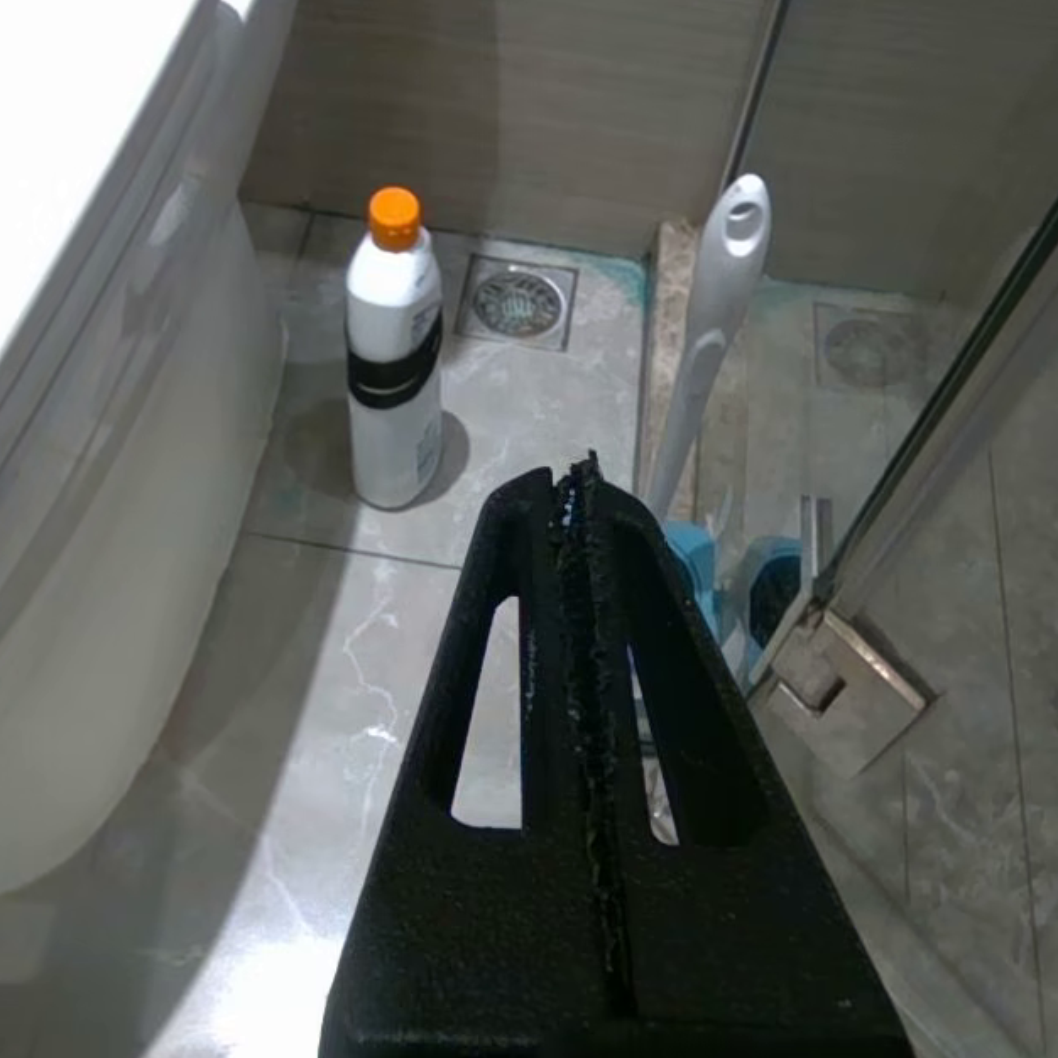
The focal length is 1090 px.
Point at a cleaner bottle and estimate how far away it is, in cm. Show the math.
Position in the image: (392, 352)
Opposite edges: (345, 347), (441, 347)
Apparent size = 441 - 345 = 96 px
Physical size ≈ 6.2 cm
Distance from the camera = focal length · physical size / apparent size = 1090 · 6.2 / 96 = 70.4 cm
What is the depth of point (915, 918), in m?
0.634
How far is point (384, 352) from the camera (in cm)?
68.0
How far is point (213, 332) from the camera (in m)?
0.697
